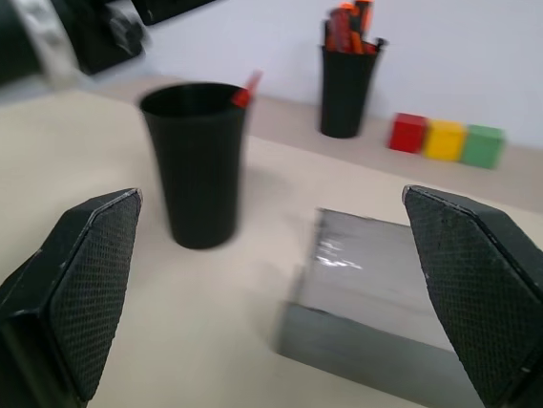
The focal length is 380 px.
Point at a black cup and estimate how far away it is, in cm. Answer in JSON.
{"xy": [196, 200], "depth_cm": 27.0}
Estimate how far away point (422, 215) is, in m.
0.094
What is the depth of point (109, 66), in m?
0.160
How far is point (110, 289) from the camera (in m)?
0.078
